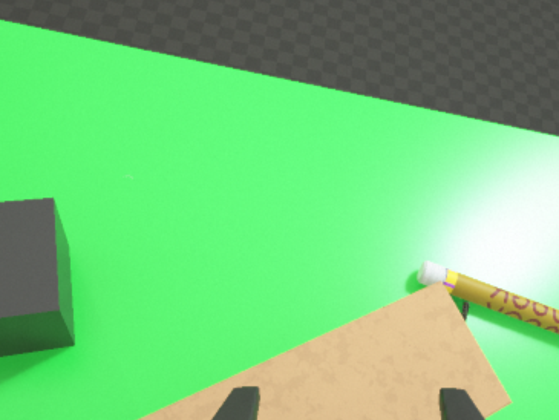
Weighing the box located at (325, 416) against pixel (261, 333) for camera distance, the nearer is the box located at (325, 416).
The distance separating the pen located at (521, 307) and the box located at (325, 416) is roughly 11 cm.
In this image, the depth of the pen located at (521, 307) is roughly 27 cm.
The distance between the lens and pixel (305, 43) is 158 cm.
As the crow flies, pixel (218, 281) to pixel (97, 22) is 137 cm.
The actual distance between pixel (261, 333) and pixel (305, 43) is close to 140 cm.
The camera is separated from pixel (402, 32) by 165 cm.
A string stretched from pixel (402, 32) to pixel (57, 310) would measure 157 cm.
